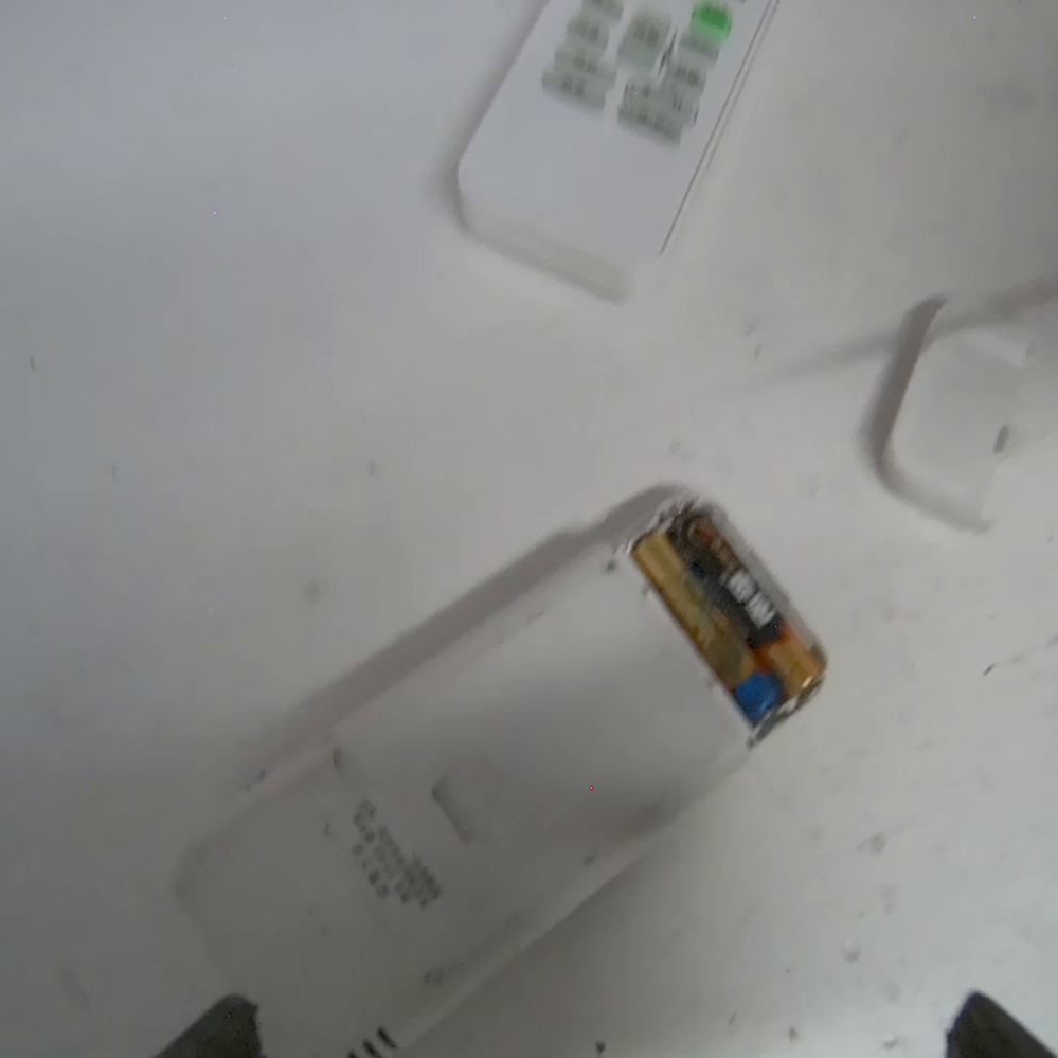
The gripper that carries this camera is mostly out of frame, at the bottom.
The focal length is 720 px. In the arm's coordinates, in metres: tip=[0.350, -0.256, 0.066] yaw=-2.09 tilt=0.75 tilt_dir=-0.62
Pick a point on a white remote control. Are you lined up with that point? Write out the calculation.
White remote control: pixel (593, 143)
Spot straight below the gripper: (567, 966)
Error right in the image ≈ 0.004 m
Error up in the image ≈ 0.178 m
Image right, in the arm's axes = (cos(yaw), sin(yaw)) = (cos(-2.09), sin(-2.09)) = (-0.496, -0.868)
Image up, in the arm's axes = (-sin(yaw), cos(yaw)) = (0.868, -0.496)
Move = error right · image right + error up · image up = 0.004 · (-0.496, -0.868) + 0.178 · (0.868, -0.496) = (0.153, -0.092) m
New position = tip + move = (0.350, -0.256) + (0.153, -0.092) = (0.503, -0.348) m
Distance to move = √(0.153² + (-0.092)²) = 0.179 m
Lined up (within 0.02 m)? 0.179 ≥ 0.02, so no
